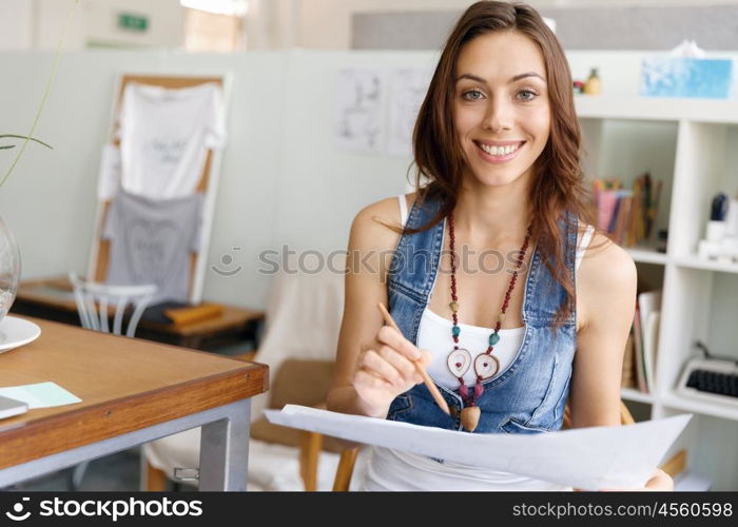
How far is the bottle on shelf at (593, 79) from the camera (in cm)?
254.5
